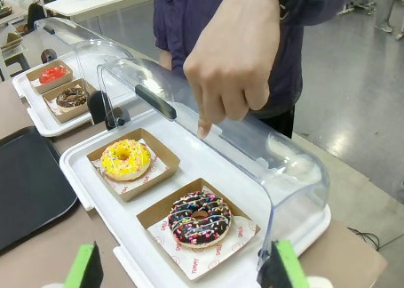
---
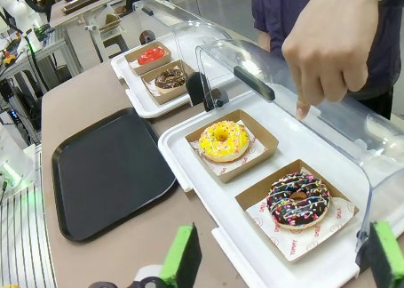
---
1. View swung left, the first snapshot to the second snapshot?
yes
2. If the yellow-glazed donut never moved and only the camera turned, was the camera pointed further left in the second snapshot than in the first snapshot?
yes
